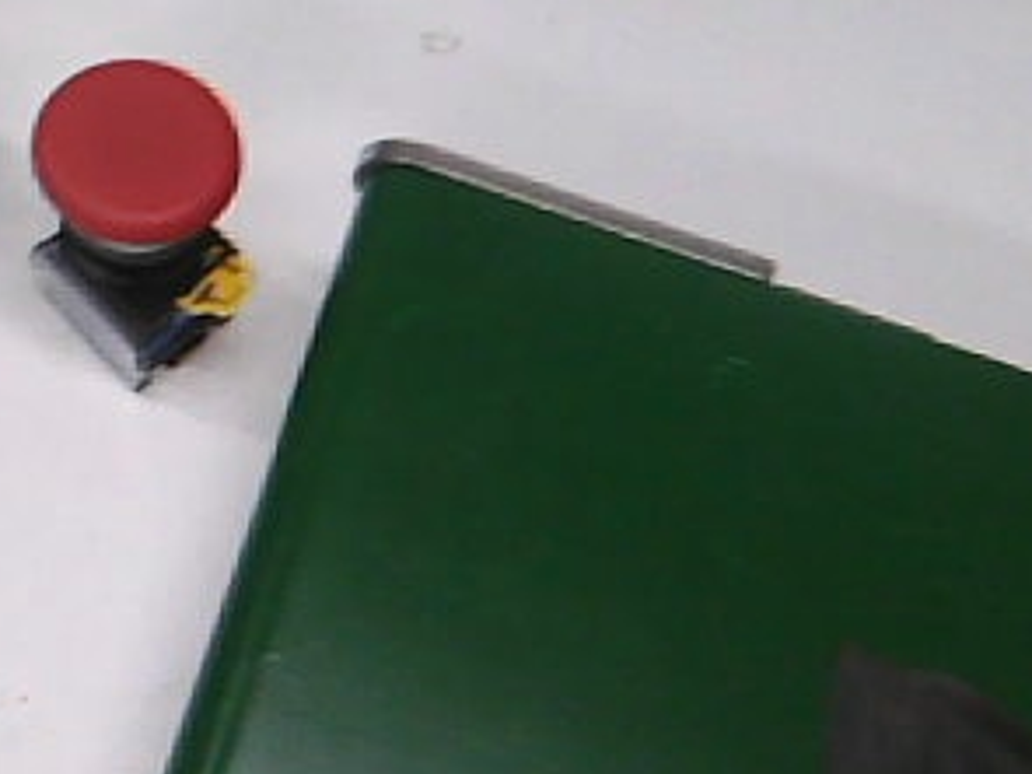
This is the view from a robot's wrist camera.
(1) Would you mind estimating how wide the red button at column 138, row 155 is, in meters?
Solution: 0.037 meters
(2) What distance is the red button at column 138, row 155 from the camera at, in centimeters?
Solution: 31.4 centimeters
